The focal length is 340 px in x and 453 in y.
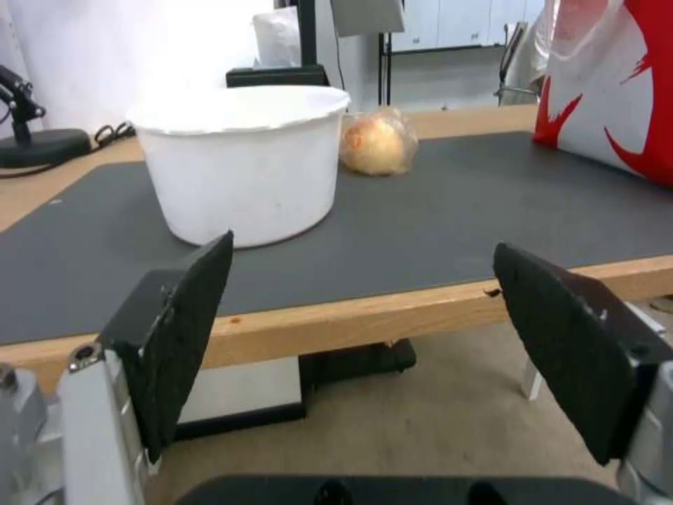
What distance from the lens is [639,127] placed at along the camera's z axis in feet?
1.30

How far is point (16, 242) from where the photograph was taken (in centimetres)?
35.4

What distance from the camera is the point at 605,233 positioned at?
331mm

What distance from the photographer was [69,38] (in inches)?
29.04

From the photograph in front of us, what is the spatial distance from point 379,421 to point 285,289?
96.3 cm

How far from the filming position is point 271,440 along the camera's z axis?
1.11 metres

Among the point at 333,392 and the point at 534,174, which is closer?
the point at 534,174

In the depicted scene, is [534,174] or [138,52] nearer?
[534,174]

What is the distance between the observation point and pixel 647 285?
0.957ft

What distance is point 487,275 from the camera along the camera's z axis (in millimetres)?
287

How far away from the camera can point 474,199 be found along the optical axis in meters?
0.41

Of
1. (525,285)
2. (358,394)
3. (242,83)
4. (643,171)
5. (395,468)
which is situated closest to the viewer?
(525,285)

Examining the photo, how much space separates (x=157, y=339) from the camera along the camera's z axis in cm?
8.3

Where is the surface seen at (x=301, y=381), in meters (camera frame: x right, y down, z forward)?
(-0.121, 0.329, 1.171)

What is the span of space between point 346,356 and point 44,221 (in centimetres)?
107.7

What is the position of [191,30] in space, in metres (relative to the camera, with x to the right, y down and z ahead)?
(-0.329, -0.380, 0.765)

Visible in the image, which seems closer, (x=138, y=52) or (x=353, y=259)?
(x=353, y=259)

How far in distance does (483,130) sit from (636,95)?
0.29 m

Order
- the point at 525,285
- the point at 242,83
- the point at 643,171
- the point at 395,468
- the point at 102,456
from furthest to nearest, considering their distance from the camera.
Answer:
the point at 395,468, the point at 242,83, the point at 643,171, the point at 525,285, the point at 102,456

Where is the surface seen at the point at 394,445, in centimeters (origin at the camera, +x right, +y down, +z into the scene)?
(18.4, 45.5, 107.4)

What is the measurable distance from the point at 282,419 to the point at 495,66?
9.877 feet

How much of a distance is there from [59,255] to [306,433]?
922 millimetres

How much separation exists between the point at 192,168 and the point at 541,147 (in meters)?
0.55
